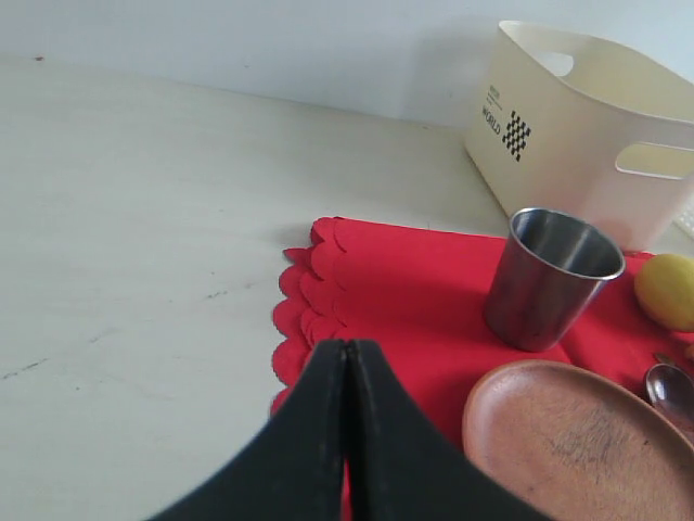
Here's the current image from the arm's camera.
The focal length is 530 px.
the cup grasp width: 0.06 m.
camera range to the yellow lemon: 0.41 m.
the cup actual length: 0.10 m.
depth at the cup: 0.37 m.
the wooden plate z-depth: 0.31 m.
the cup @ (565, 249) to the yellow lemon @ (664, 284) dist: 0.10 m.
